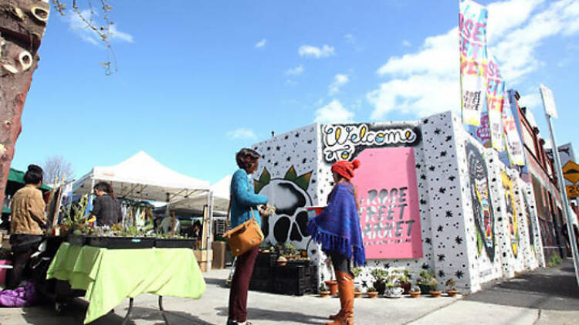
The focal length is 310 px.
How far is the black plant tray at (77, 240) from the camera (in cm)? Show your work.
Endpoints: (67, 239), (86, 240)
Actual span ≈ 18.8 cm
Span in pixels = √((86 − 67)² + (240 − 239)²) = 19 px
Distance = focal length × actual span ÷ span in pixels = 310 × 18.8 ÷ 19 = 306.7 cm
